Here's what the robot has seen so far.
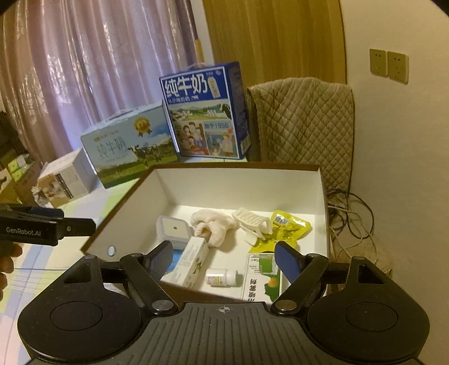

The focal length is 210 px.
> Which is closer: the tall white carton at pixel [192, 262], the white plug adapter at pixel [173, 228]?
the tall white carton
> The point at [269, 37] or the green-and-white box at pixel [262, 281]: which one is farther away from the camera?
the point at [269, 37]
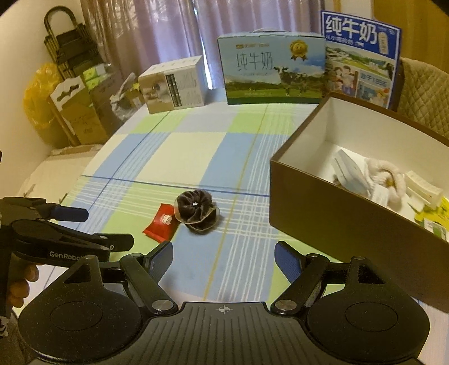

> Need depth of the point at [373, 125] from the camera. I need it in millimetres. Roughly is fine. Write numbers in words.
three hundred millimetres
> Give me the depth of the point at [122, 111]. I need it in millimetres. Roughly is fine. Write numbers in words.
one thousand fifty-six millimetres
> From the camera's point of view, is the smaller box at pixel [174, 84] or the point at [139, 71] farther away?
the point at [139, 71]
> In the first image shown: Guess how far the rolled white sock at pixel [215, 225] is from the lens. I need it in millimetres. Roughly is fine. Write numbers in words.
three hundred fifty-six millimetres
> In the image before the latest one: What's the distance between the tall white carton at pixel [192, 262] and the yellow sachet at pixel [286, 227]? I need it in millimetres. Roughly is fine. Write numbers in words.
one hundred seventy-nine millimetres
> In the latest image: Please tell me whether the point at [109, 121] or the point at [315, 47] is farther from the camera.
the point at [109, 121]
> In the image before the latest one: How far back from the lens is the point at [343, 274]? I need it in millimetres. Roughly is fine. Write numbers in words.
seventy-nine millimetres
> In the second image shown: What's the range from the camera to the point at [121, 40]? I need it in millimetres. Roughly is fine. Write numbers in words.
one thousand two hundred thirty-two millimetres
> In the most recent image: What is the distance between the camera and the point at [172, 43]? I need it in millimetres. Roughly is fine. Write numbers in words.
one thousand two hundred thirty-nine millimetres
